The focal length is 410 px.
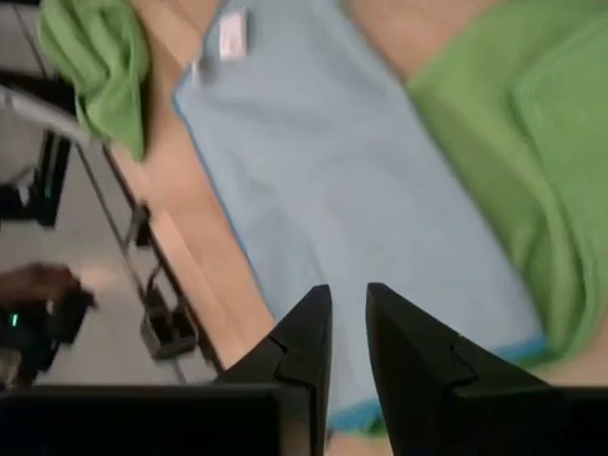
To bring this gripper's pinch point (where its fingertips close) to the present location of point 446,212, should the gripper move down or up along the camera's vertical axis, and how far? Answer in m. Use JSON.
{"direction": "up", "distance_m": 0.028}

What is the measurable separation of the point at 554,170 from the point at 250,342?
284mm

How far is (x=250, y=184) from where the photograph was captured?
360 mm

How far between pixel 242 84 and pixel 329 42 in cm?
10.1

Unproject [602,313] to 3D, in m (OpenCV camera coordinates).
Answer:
(0.132, 0.038, 0.178)

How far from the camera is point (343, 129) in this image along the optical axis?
0.928ft

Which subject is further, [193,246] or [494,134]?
[193,246]

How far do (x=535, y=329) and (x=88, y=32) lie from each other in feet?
1.862

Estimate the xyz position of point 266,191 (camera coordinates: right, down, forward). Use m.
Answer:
(-0.031, -0.030, 0.345)

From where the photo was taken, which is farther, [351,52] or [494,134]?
[351,52]

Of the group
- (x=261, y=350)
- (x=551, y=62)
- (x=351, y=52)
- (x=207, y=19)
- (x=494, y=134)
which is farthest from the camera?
(x=207, y=19)

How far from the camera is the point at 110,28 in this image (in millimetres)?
486

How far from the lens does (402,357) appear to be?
3.01 inches

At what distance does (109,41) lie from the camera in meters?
0.479

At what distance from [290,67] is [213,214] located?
161 millimetres

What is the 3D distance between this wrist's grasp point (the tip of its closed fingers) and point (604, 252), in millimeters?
135

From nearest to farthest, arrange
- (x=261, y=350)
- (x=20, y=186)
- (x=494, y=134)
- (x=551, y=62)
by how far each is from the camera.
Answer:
(x=261, y=350)
(x=551, y=62)
(x=494, y=134)
(x=20, y=186)

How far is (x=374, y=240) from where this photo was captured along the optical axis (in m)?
0.269

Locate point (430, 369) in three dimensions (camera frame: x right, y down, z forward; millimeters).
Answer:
(20, 22, 63)

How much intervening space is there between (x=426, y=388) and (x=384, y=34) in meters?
0.244

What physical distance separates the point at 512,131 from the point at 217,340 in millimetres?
328

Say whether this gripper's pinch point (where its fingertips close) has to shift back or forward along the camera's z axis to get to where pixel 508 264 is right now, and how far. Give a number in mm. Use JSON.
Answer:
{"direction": "forward", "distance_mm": 95}

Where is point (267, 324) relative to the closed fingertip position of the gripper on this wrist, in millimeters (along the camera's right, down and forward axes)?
(-43, 65, 248)

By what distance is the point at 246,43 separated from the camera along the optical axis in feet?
1.148

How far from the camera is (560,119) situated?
17.9cm

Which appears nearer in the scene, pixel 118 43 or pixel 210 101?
pixel 210 101

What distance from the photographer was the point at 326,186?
0.298 m
